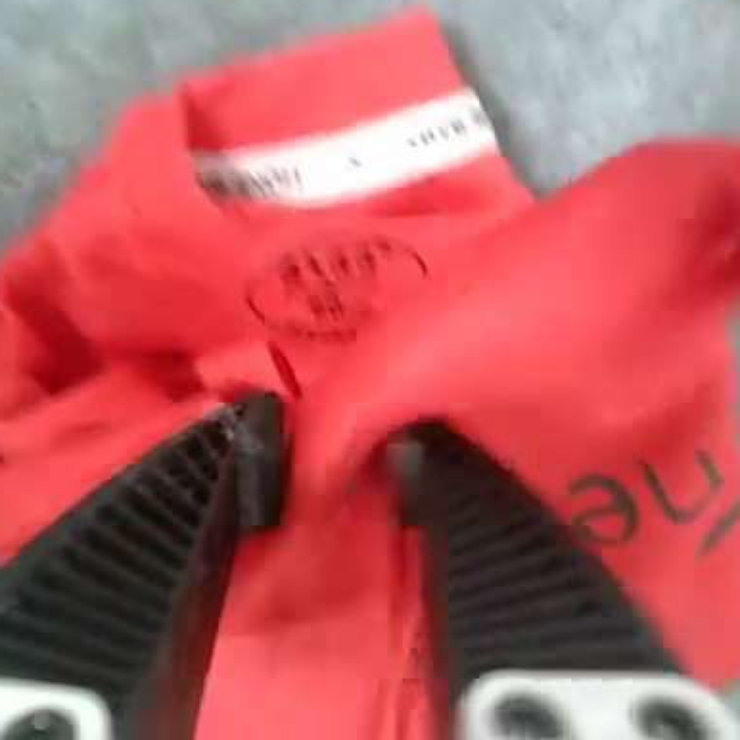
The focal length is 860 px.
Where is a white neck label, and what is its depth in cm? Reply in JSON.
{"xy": [395, 150], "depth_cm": 15.6}
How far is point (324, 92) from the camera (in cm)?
15.7
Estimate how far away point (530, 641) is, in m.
0.086
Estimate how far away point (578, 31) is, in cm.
17.2
